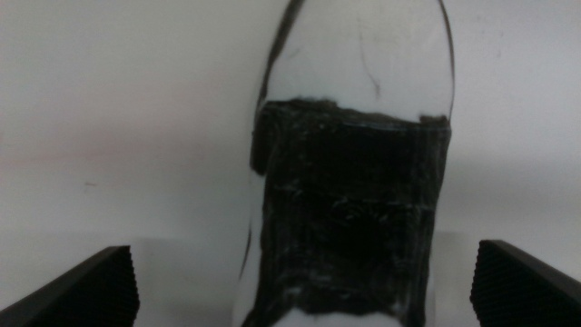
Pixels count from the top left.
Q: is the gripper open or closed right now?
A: Open
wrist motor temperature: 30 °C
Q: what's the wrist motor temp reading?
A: The wrist motor is reading 30 °C.
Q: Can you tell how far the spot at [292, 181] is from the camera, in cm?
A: It's about 8.3 cm away.
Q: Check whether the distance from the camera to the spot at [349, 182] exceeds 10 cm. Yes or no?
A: no
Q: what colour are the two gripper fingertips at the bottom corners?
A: Black
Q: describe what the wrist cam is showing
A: A blurry view of a pale surface with a dark, roughly rectangular patch inside a rounded dark outline, and a black gripper fingertip in each bottom corner.
